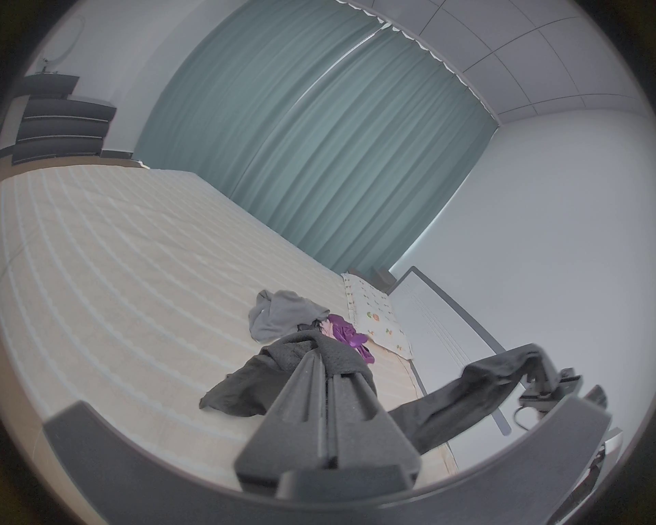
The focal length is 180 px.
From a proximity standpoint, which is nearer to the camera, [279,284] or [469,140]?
[279,284]

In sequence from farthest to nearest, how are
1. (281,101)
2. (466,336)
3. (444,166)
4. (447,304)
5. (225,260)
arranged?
1. (444,166)
2. (281,101)
3. (447,304)
4. (466,336)
5. (225,260)

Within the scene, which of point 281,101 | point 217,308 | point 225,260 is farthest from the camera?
point 281,101

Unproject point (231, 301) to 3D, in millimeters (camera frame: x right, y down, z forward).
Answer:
(-303, 124, 514)

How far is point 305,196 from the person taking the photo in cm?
153.0

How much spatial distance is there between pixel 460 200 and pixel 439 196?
21.5 centimetres

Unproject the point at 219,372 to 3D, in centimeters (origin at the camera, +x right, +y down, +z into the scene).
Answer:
(-24.1, 24.6, 31.6)

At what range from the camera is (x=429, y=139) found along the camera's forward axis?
1.331m

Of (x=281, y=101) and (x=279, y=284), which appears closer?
(x=279, y=284)

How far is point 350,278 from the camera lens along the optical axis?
137.3 centimetres

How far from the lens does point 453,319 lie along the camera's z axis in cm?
84.9

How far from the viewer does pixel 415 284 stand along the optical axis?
50.98 inches

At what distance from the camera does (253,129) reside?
4.253 ft

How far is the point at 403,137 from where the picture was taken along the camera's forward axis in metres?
1.338

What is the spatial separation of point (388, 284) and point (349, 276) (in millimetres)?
412

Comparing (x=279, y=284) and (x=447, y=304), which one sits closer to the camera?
(x=279, y=284)

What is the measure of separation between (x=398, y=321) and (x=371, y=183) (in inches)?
46.65

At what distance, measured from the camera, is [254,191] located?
1.501 meters

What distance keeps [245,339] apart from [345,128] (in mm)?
1683

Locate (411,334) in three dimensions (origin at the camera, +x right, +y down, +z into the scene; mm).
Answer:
(547, 468, 1032)

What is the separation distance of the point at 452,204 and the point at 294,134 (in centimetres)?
161.4

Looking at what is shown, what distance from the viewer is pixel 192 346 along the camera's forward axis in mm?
319

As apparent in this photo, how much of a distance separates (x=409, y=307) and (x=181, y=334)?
51.05 inches
